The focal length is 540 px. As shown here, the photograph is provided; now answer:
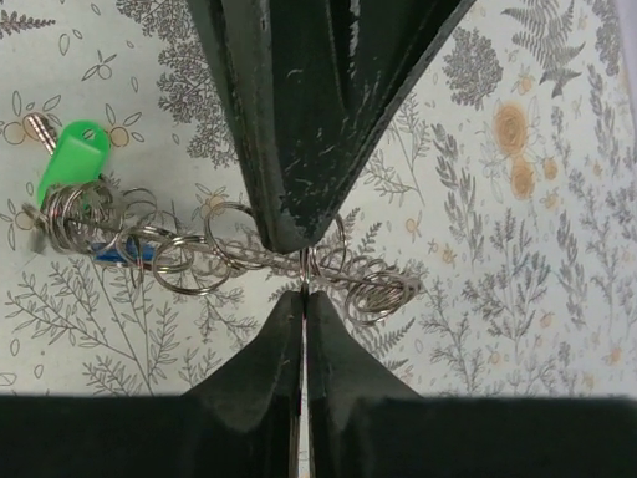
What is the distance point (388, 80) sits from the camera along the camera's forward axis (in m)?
0.124

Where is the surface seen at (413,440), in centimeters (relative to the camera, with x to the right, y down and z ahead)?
(0.6, 1.2, 3.2)

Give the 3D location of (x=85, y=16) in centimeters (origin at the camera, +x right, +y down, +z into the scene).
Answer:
(-11.1, -10.5, 25.1)

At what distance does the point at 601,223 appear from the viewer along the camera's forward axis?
0.495 meters

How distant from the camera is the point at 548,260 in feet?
1.481

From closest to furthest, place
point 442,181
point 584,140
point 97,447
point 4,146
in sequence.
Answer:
point 97,447 < point 4,146 < point 442,181 < point 584,140

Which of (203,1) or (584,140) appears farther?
(584,140)

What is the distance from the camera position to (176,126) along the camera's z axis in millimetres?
276

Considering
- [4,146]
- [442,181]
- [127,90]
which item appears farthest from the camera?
[442,181]

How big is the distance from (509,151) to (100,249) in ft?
1.025

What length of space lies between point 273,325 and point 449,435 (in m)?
0.083

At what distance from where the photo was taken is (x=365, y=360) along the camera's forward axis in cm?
9.4

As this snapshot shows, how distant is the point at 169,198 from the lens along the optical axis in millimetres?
276

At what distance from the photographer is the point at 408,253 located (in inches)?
14.42

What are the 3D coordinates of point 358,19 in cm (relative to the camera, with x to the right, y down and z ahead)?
(0.9, -4.7, 11.4)

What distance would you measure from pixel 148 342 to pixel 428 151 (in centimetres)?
22.3

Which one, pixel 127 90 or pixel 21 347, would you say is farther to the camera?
pixel 127 90

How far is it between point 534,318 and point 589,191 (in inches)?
5.16

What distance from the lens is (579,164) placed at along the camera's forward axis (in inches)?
18.63

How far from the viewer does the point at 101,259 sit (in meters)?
0.256

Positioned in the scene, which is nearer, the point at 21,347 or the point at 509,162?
the point at 21,347

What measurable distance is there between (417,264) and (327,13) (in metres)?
0.276

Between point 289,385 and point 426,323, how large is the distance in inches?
12.06
